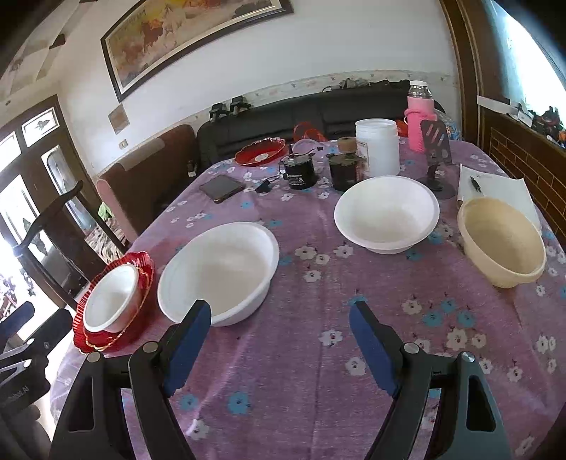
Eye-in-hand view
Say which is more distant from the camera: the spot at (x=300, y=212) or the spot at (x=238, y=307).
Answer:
spot at (x=300, y=212)
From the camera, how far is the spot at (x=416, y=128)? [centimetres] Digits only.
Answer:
38.4
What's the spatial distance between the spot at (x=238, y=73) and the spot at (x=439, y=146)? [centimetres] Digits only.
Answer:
165.4
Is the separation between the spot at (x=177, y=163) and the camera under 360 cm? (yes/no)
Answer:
Yes.
